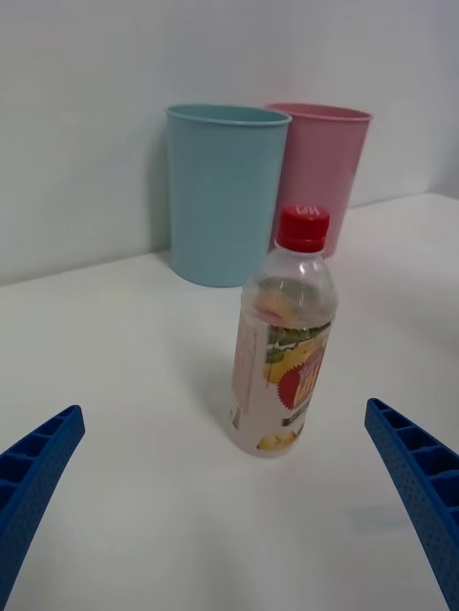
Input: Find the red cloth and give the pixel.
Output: I can't answer that: there isn't a red cloth in the photo.
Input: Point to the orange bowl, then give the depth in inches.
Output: This image doesn't seem to have an orange bowl in it.
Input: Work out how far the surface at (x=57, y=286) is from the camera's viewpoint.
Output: 20.7 inches.
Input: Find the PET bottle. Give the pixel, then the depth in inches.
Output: (x=284, y=357), 10.3 inches
